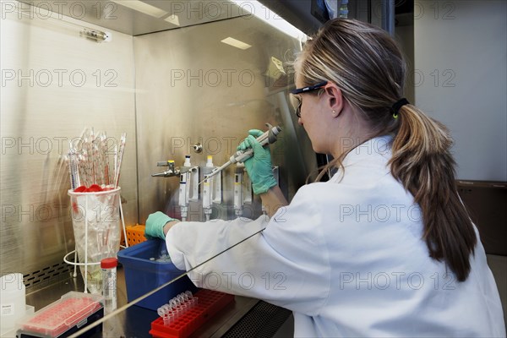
**depth of the blue plastic box
(in millimetres) Number only.**
1037

**Report the point-to-point distance between the blue plastic box at pixel <151, 275> and the blue latex glove at pixel <258, 163>. (in millimetres) Number only.**
438

**Compute the norm of the vector from the pipette at pixel <248, 151> to the safety glasses at pixel <302, 90>. (in millimetres) Number only.**
271

**How far does the camera sit from the blue latex glove at pixel <258, 163>? (in millimetres) Number only.**
1330

**For the safety glasses and the pipette at pixel <248, 151>, which is farther from the camera?**
pipette

**What distance separates pixel <135, 141> from the camera? (in millimetres) Number only.**
1232

